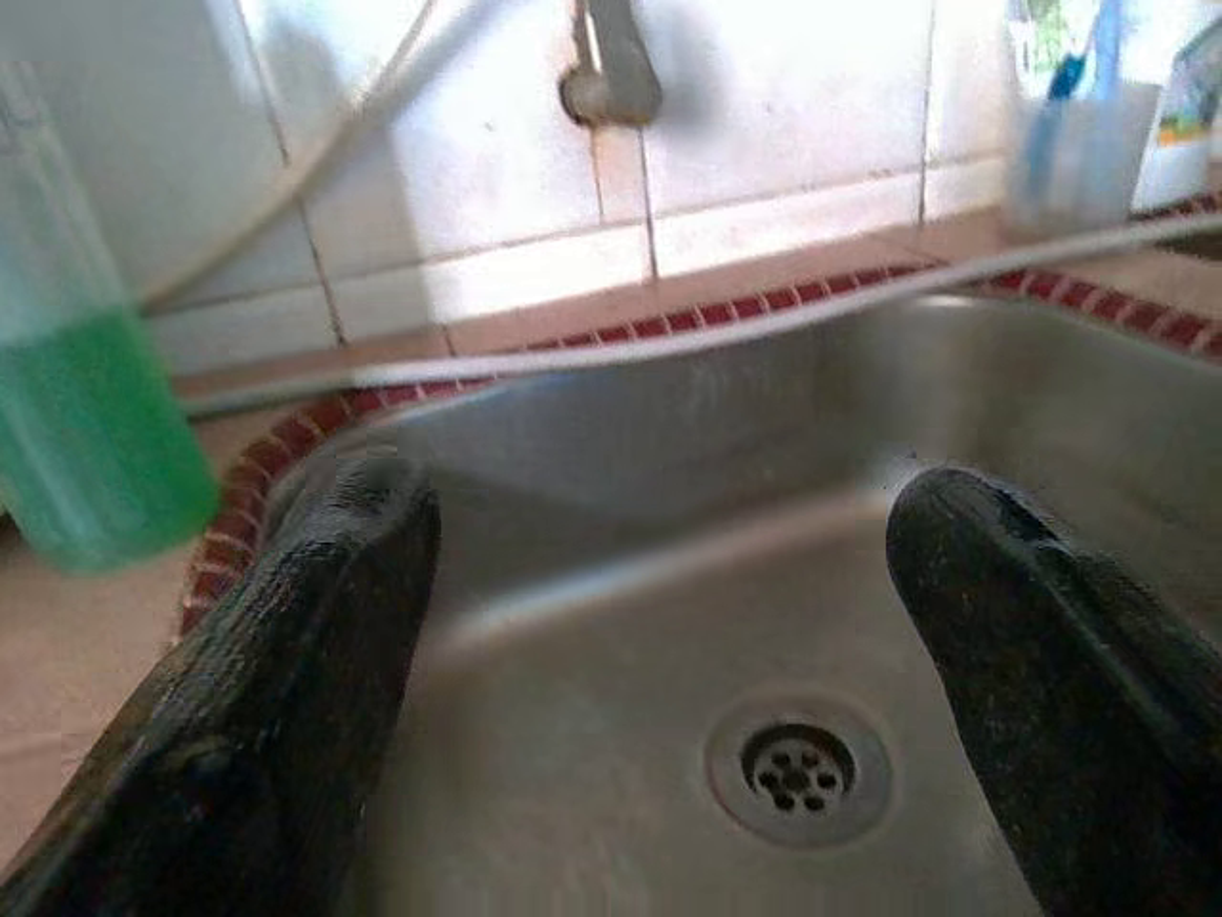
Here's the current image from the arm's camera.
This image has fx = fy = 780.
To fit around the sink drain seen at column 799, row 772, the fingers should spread 0.08 m.
